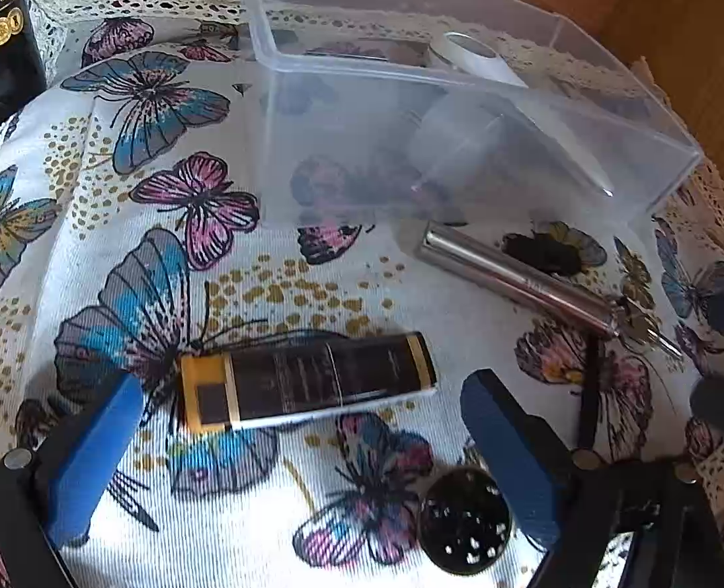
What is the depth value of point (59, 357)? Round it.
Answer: About 0.10 m.
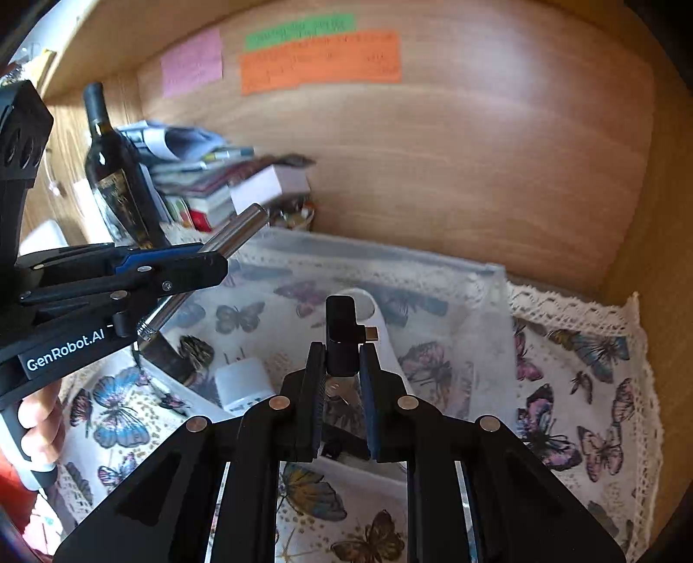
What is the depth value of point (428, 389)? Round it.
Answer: About 0.18 m.
